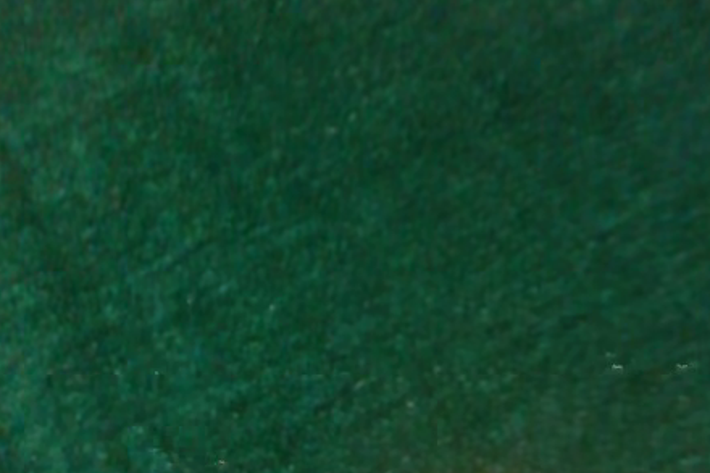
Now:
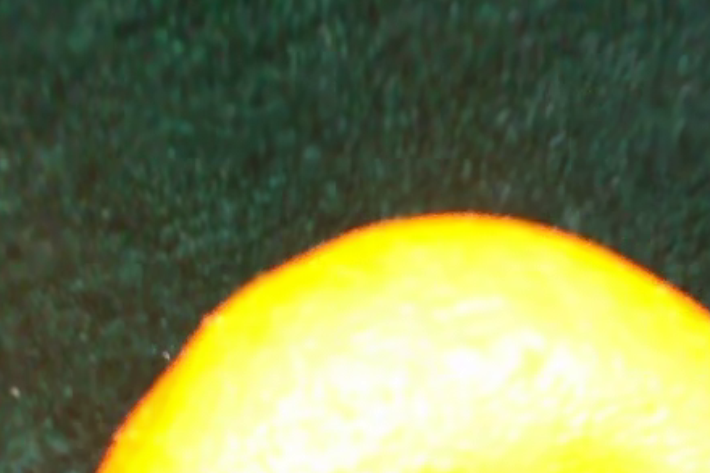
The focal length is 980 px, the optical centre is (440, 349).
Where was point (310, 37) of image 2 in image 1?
[402, 404]
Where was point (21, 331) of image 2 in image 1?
out of view
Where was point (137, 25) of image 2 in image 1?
[324, 406]
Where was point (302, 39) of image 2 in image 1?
[399, 406]
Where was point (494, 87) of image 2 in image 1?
[490, 420]
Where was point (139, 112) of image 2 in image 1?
[326, 446]
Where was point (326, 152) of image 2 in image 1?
[413, 457]
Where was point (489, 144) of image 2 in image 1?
[490, 447]
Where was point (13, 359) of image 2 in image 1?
out of view
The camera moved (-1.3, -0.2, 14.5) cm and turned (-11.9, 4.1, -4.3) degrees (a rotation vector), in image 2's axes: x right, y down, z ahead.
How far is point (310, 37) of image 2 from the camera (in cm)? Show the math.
In image 1: (402, 404)
Lens distortion: small
With the camera's turn undone = (402, 404) rotated by (11.9, -4.1, 4.3) degrees = (334, 193)
Shift in y = 193 - 37 = 156 px
Pixels from centre = 193 - 349 = -156 px
Depth = (focal length * move down - pixels from centre * move ahead) / shift = (980 * (-0.2) - (-156) * 14.5) / 156 = (-196 - (-2262)) / 156 = 2066 / 156 = 13.2 cm
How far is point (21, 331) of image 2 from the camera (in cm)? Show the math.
In image 1: out of view, so can't triangulate
Depth ≈ 12.6 cm
